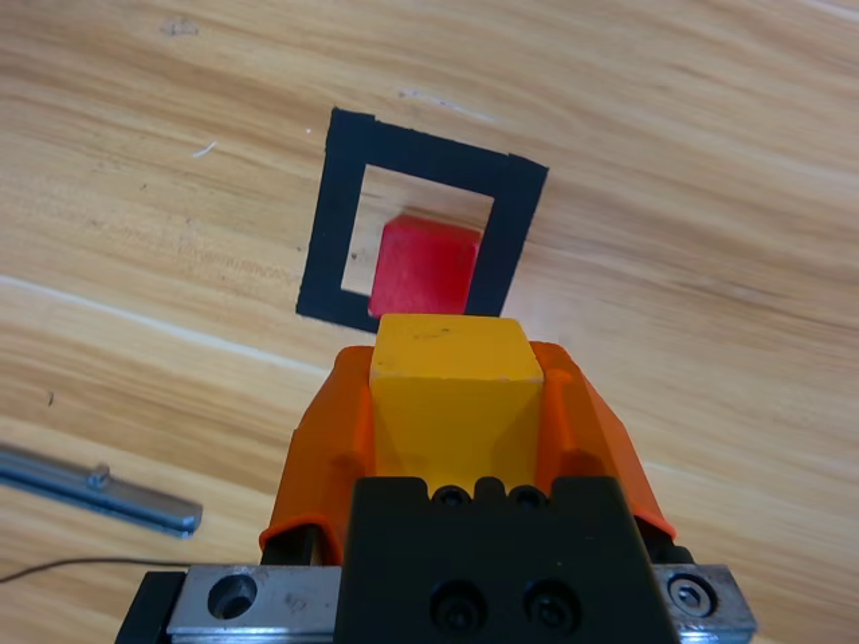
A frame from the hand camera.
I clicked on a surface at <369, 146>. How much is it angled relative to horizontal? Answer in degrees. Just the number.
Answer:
0
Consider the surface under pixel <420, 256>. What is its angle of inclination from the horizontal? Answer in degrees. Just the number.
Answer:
3
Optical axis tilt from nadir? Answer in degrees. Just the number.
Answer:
19
